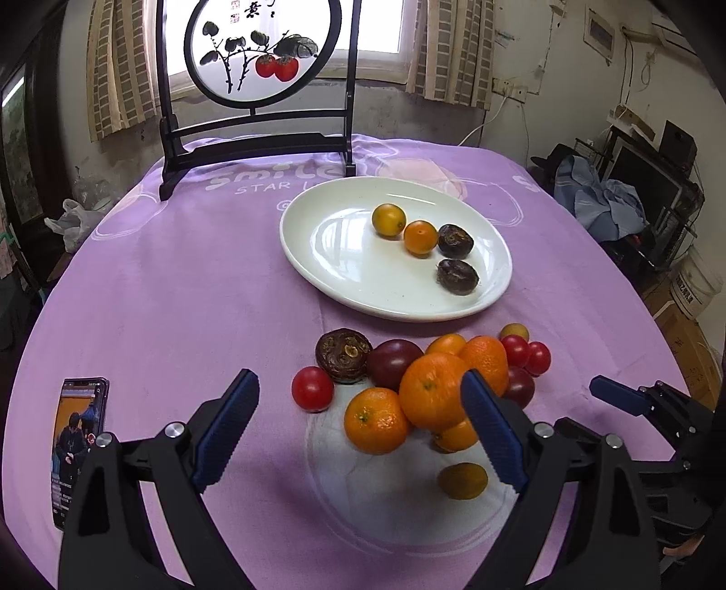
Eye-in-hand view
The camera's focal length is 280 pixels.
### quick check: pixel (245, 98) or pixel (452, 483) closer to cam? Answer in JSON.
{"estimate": "pixel (452, 483)"}

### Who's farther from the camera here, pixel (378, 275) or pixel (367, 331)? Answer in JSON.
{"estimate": "pixel (378, 275)"}

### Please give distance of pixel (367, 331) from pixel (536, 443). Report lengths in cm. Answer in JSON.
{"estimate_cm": 17.8}

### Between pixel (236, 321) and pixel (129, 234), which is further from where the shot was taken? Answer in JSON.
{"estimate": "pixel (129, 234)"}

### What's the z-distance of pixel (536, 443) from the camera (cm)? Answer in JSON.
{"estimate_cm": 6.2}

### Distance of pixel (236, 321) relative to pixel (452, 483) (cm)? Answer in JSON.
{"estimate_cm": 21.2}

